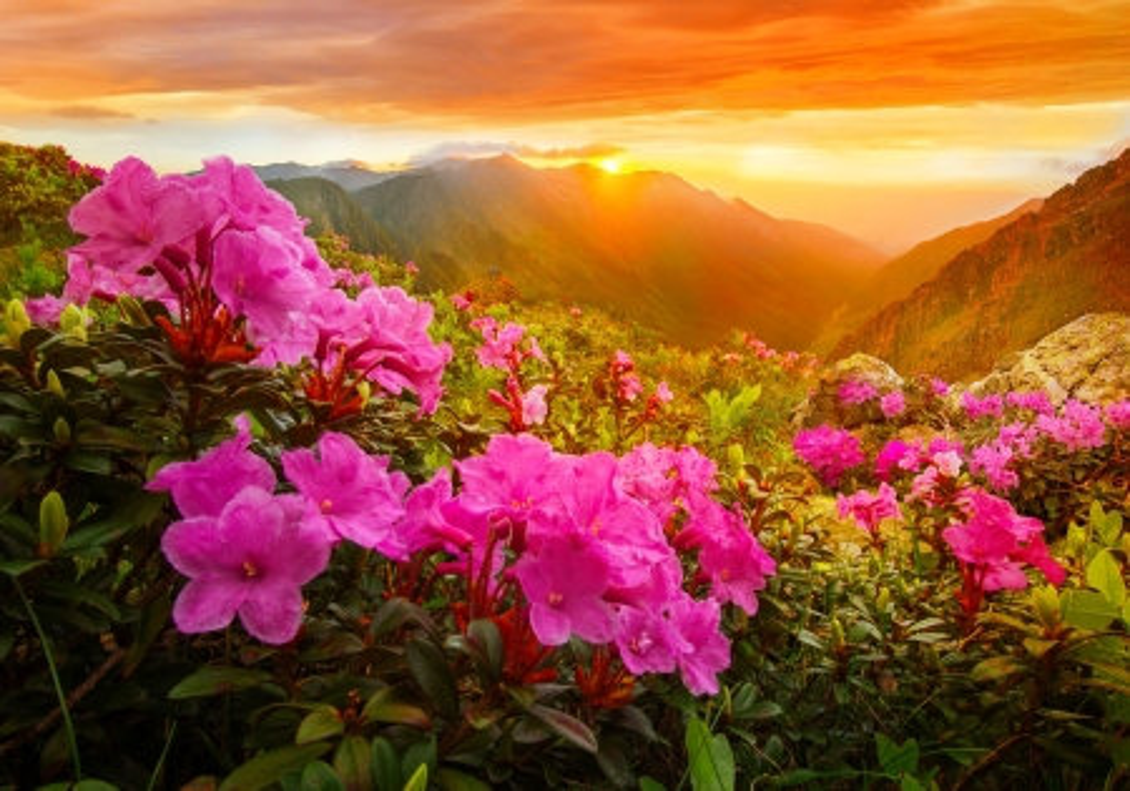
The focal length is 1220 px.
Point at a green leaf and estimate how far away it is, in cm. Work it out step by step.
Position in the image: (217, 681)
Edge pixels: (169, 691), (269, 676)
Size in pixels = √((269 − 169)² + (691 − 676)²) = 101 px
True size ≈ 3.1 cm
Depth = focal length × true size / size in pixels = 1220 × 3.1 / 101 = 37.4 cm
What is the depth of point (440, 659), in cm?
38.0
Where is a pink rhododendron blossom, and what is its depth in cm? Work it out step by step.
Position in the image: (247, 566)
Edge pixels: (174, 606), (317, 528)
Size in pixels = √((317 − 174)² + (606 − 528)²) = 163 px
True size ≈ 4.6 cm
Depth = focal length × true size / size in pixels = 1220 × 4.6 / 163 = 34.4 cm
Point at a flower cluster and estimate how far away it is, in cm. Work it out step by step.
Position in the image: (249, 285)
Edge pixels: (79, 204), (440, 375)
Size in pixels = √((440 − 79)² + (375 − 204)²) = 399 px
True size ≈ 13.3 cm
Depth = focal length × true size / size in pixels = 1220 × 13.3 / 399 = 40.7 cm
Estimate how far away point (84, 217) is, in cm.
39.3
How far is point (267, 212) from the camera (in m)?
0.42
